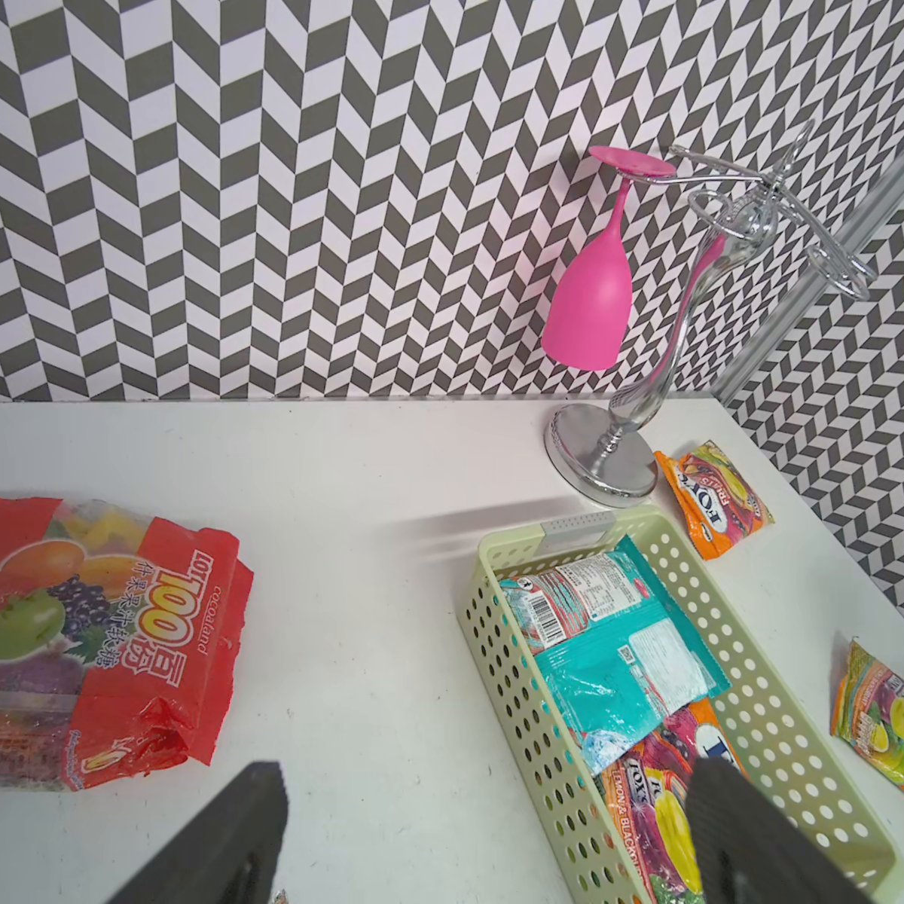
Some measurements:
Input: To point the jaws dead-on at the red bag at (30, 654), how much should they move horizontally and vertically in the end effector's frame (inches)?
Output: Left 8.7 in and down 4.1 in.
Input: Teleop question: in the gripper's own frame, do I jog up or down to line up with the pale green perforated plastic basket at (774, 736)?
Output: Down.
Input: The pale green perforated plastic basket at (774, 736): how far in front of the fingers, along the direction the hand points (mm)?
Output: ~214 mm.
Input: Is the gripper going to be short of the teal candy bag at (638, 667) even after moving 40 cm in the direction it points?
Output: No.
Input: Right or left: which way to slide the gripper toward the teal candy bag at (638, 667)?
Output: Right.
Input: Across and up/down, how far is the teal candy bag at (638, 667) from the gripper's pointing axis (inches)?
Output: Right 5.3 in and down 7.9 in.
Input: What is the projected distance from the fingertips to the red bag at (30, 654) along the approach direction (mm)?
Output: ~132 mm.
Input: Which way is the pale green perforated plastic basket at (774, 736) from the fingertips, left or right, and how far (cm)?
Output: Right 25.4 cm.
